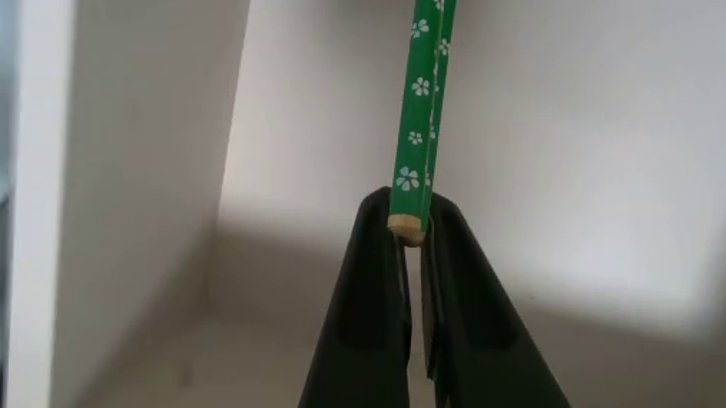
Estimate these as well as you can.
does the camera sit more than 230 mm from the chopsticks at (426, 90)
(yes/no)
no

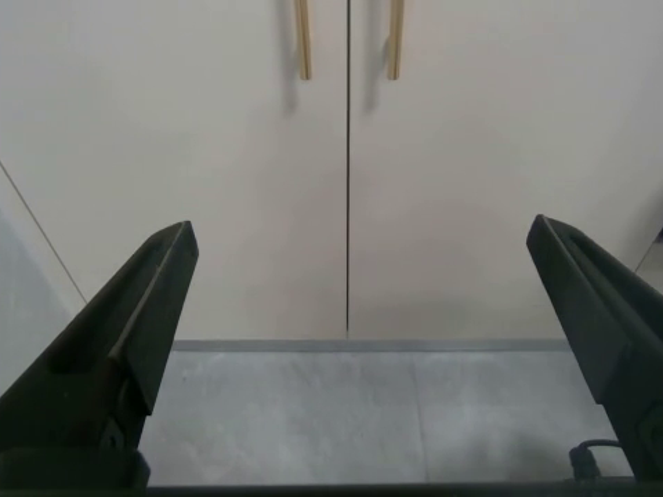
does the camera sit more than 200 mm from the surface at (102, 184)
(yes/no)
yes

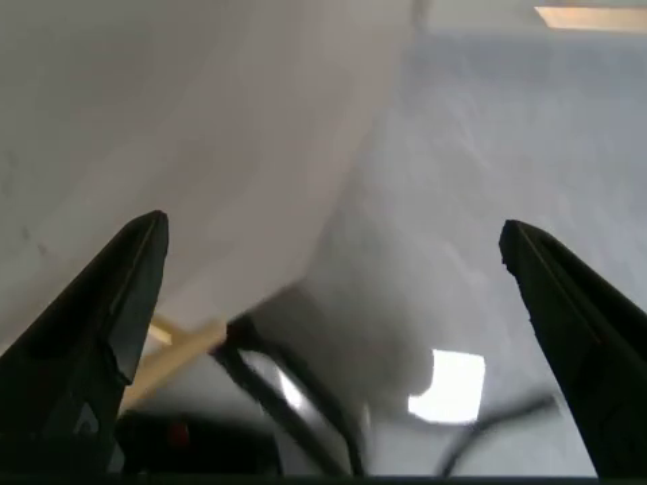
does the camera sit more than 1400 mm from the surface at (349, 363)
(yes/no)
no

